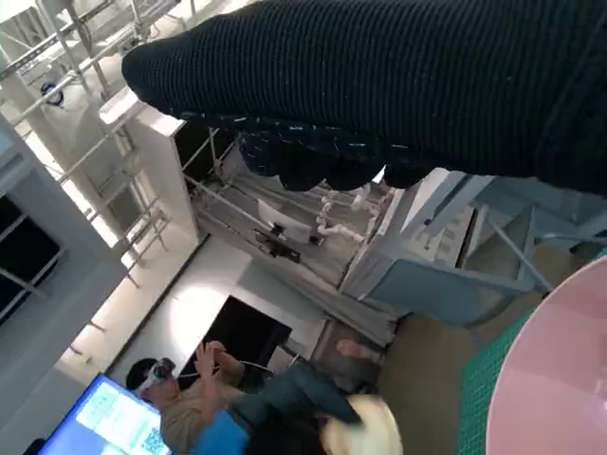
Say the depth of the spot at pixel (554, 366). No need to be exact.
Answer: 320 millimeters
Estimate how far from the lens the spot at pixel (560, 331) is. No need to be exact.
Answer: 310 millimeters
how far is the spot at pixel (554, 366) from the spot at pixel (560, 331) in real life
No need to be exact.
Answer: 34 millimeters
